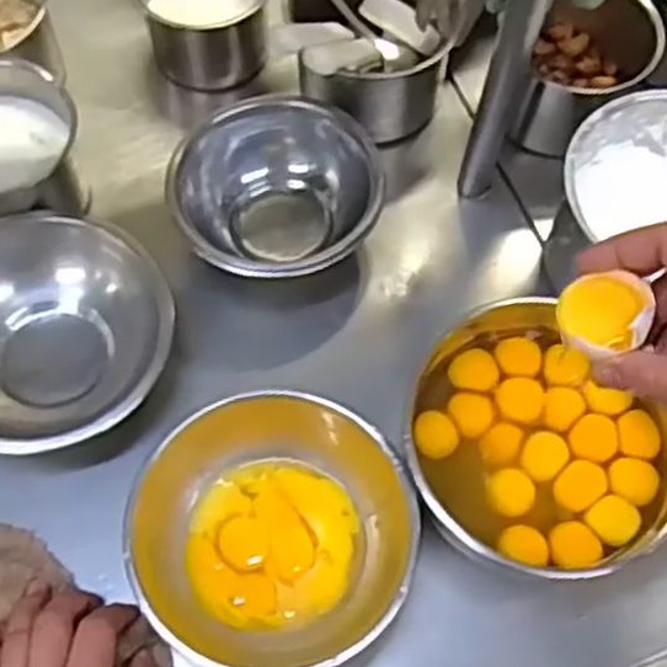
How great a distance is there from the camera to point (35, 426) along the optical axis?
613 mm

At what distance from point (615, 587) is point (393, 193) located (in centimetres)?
37.3

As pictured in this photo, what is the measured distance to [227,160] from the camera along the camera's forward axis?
0.648 meters

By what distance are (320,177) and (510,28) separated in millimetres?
181

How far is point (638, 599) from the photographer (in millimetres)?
605

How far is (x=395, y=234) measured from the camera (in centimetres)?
70.2

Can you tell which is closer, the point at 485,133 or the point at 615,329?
the point at 615,329

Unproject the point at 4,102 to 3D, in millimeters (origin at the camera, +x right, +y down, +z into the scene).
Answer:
(-250, -175, 684)

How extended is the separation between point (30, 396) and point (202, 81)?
323 mm

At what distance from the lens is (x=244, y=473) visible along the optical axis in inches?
23.60

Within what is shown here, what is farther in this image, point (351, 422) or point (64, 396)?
point (64, 396)

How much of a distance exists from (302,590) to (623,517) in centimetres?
20.6

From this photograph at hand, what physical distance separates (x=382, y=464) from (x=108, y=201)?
0.343 meters

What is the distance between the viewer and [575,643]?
599mm

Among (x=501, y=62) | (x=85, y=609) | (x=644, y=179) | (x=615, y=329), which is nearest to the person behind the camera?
(x=615, y=329)

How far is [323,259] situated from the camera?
0.676 m

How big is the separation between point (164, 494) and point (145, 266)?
6.68 inches

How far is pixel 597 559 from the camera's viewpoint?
1.769 ft

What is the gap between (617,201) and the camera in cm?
69.1

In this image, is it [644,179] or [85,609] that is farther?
[644,179]

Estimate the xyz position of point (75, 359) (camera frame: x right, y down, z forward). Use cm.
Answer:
(-18.6, 1.9, 64.9)

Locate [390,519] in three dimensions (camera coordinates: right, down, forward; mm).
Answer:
(35, 115, 549)

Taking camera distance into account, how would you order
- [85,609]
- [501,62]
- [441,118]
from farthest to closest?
[441,118] → [501,62] → [85,609]
